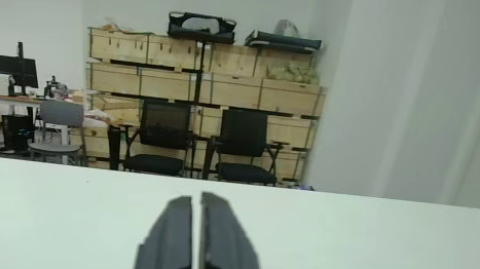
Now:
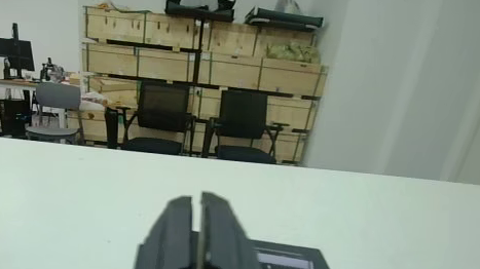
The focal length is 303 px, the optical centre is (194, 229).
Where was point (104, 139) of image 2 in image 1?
[106, 155]
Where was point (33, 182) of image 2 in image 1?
[36, 205]
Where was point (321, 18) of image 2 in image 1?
[319, 41]
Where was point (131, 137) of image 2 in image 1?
[133, 153]
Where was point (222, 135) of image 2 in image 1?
[223, 152]
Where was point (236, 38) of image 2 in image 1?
[237, 59]
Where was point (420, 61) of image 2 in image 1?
[418, 83]
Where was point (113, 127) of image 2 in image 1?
[115, 144]
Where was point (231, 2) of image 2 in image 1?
[232, 25]
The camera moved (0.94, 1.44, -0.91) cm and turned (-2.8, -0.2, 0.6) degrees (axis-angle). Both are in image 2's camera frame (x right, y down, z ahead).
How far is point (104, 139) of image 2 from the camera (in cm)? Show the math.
In image 1: (106, 155)
Lens distortion: small
Without the rotation = (106, 155) rotated by (2.8, 0.2, -0.6) degrees = (105, 140)
Parallax in x = 105 - 104 = 1 px, too small to triangulate
Depth by eye ≈ 272.0 cm
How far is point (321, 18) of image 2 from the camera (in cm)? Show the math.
In image 1: (319, 41)
Lens distortion: small
Without the rotation = (319, 41) rotated by (2.8, 0.2, -0.6) degrees = (322, 18)
Parallax in x = 322 - 321 = 1 px, too small to triangulate
Depth by eye ≈ 258.5 cm
